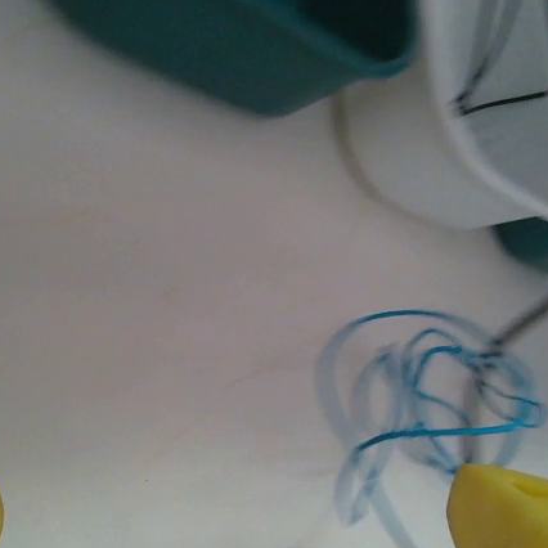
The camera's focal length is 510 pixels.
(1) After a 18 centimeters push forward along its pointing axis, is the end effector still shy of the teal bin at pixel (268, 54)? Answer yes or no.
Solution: No.
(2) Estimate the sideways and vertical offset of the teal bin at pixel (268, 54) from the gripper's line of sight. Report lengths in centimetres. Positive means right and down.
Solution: (+1.6, -7.4)
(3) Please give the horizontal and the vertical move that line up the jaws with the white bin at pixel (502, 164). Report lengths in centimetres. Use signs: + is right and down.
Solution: (+19.3, -1.0)
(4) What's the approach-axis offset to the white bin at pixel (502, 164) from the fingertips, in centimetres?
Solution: 28.4
